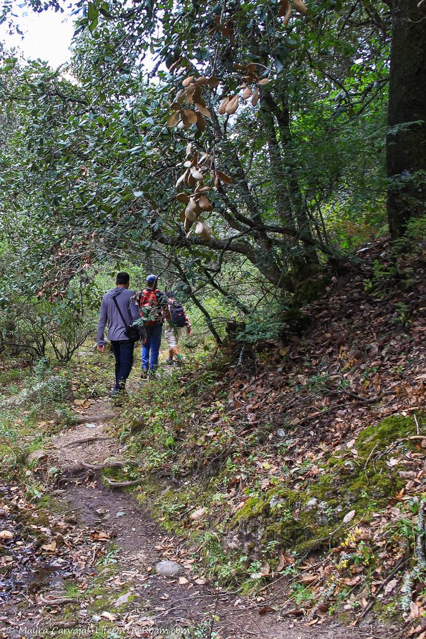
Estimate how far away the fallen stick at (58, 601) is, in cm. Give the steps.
Endpoints: (38, 599), (78, 602)
Real span ~ 33.8 cm
Span in pixels = sqrt((78 - 38)**2 + (602 - 599)**2) = 40 px
Focal length ~ 510 px
Depth = focal length * real span / span in pixels = 510 * 33.8 / 40 = 430.9 cm
